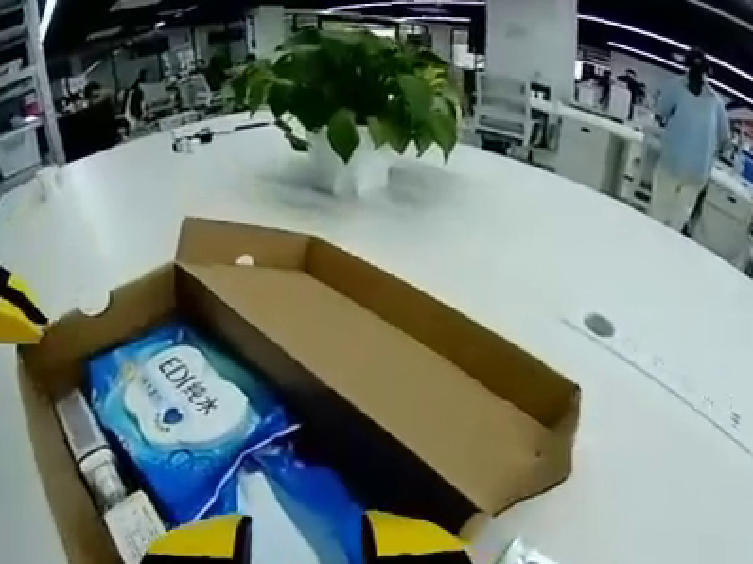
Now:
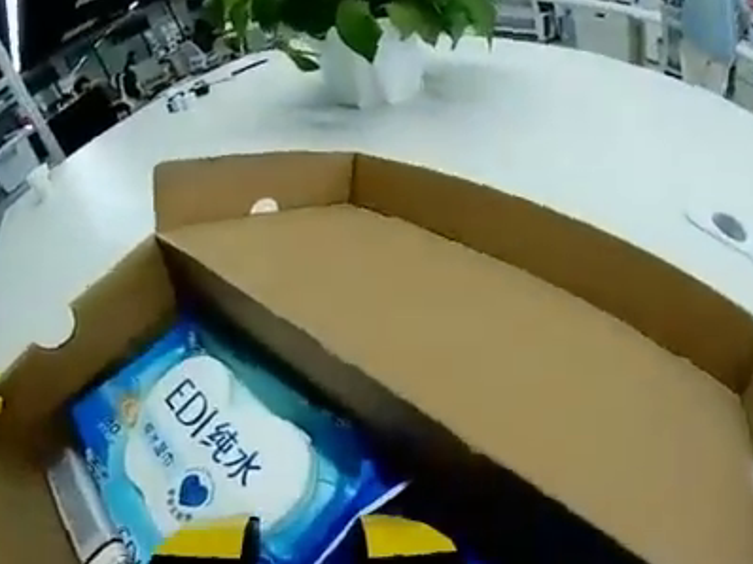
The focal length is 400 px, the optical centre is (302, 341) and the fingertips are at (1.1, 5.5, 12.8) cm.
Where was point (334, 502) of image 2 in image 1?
[257, 427]
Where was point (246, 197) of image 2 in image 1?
[236, 252]
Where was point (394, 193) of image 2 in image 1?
[333, 269]
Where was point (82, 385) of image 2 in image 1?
[96, 349]
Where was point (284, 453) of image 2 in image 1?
[233, 401]
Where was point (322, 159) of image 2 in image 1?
[290, 237]
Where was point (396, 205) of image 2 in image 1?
[331, 277]
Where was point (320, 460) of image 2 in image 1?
[253, 406]
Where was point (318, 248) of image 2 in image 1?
[275, 295]
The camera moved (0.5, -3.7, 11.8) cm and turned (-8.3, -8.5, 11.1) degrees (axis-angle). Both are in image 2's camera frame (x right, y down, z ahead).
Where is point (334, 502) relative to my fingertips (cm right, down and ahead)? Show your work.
In image 1: (257, 427)
Lens distortion: small
With the camera's turn undone = (257, 427) rotated by (8.3, 8.5, -11.1) degrees = (328, 369)
Disparity in y = 369 − 502 = -133 px
Pixels from centre = 369 − 341 = 28 px
Depth = (focal length × move down − pixels from centre × move ahead) ÷ disparity = (400 × (-3.7) − 28 × 11.8) ÷ (-133) = (-1480 − 330.4) ÷ (-133) = -1810.4 ÷ (-133) = 13.6 cm
Right of the camera ≈ 1.1 cm
Down from the camera ≈ 5.8 cm
From the fingertips = (right, down, depth) − fingertips = (1.1, 5.8, 13.6) − (1.1, 5.5, 12.8) = (0.0, 0.3, 0.8) cm
Between the fingers? maybe
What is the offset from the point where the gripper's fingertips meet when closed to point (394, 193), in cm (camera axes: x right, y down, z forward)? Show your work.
In image 1: (333, 269)
Lens distortion: too large to triangulate
Depth ≈ 25.2 cm
Right of the camera ≈ 6.2 cm
Down from the camera ≈ -10.0 cm
From the fingertips = (right, down, depth) − fingertips = (6.2, -10.0, 25.2) − (1.1, 5.5, 12.8) = (5.1, -15.5, 12.4) cm
Between the fingers? no
